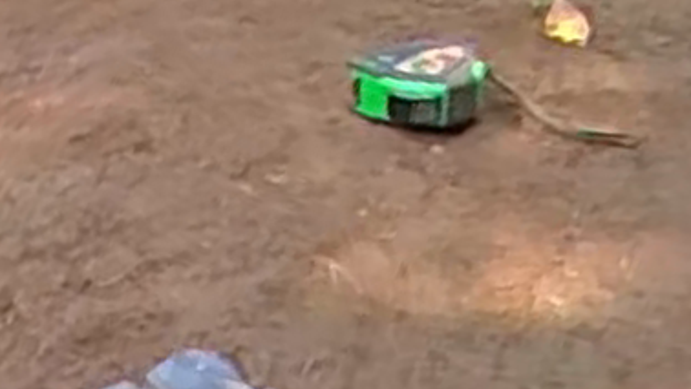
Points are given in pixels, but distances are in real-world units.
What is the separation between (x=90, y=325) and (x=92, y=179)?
14.9 centimetres

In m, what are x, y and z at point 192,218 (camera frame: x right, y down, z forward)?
(-0.090, 0.014, 0.832)

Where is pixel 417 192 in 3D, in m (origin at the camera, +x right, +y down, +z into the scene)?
(0.044, -0.001, 0.868)

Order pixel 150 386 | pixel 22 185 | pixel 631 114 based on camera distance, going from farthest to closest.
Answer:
pixel 631 114
pixel 22 185
pixel 150 386

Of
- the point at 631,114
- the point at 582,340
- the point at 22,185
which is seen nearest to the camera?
the point at 582,340

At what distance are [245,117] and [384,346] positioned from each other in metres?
0.245

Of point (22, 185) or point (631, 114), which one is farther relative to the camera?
point (631, 114)

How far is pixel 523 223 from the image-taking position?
0.837 metres

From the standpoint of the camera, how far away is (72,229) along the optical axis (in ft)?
2.603

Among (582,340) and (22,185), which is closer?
(582,340)

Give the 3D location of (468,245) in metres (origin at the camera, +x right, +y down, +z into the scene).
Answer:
(0.071, 0.029, 0.817)

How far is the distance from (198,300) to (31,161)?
0.170 metres

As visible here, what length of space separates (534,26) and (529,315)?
35.1cm

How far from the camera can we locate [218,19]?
1054mm

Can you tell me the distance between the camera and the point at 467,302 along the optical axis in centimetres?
78.0

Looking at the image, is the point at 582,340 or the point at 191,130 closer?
the point at 582,340

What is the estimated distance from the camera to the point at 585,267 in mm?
806

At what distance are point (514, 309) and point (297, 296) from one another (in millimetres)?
118

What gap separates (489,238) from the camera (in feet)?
2.708

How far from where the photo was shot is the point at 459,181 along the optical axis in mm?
882

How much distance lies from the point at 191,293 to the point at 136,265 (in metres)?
0.040

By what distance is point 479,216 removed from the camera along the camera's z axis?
2.789 feet

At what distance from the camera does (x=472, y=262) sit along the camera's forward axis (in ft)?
2.645
